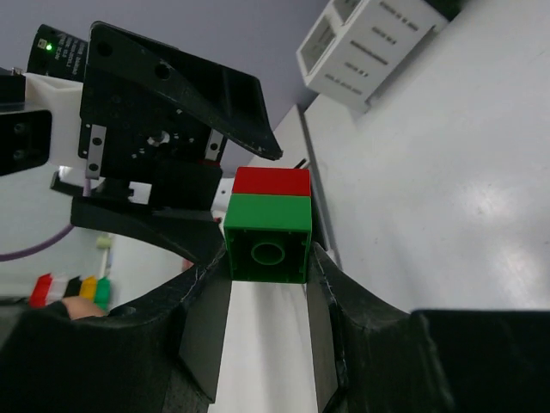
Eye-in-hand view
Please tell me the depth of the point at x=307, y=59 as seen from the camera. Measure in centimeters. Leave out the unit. 57.2
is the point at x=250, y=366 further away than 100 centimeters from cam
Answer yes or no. No.
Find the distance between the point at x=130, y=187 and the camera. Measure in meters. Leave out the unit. 0.259
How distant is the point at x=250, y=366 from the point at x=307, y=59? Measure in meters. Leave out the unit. 0.654
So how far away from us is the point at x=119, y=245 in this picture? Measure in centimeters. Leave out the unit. 256.2
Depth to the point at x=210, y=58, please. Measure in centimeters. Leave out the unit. 70.9
